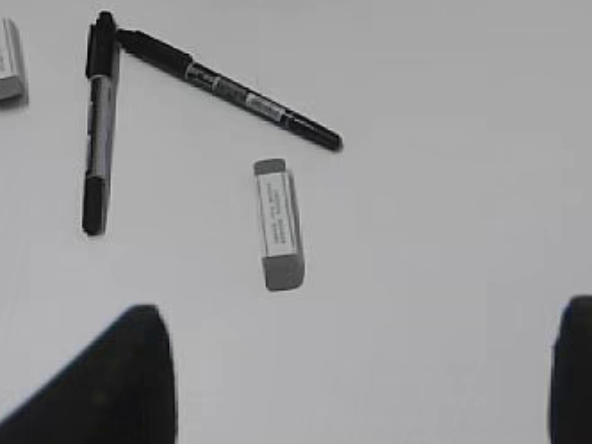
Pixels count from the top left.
Plotting raw top-origin pixel (x, y) centers on a standard y-up chart, which point sits nearer the chart's bottom, the eraser at (284, 261) or the black pen at (141, 45)? -> The black pen
Pulling a blind down over this picture from the top, which disappears first: the eraser at (284, 261) or the black pen at (141, 45)? -> The black pen
In a swap of the black pen at (141, 45) and the eraser at (284, 261), is the black pen at (141, 45)'s trip across the image toward the right or left? -> Right
To place a cup beside the black pen at (141, 45) on the side away from the eraser at (284, 261), should it go right or left of the black pen at (141, 45) in the image? -> Left
